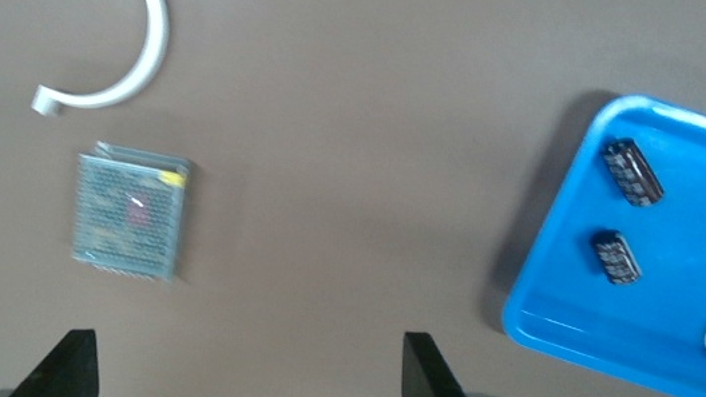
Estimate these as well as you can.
If you measured one of the capacitors with a tape, what would you get along its longest side? A rough figure will do.
Approximately 56 millimeters.
Estimate depth: the capacitors. A rough figure will do.
Approximately 490 millimeters.
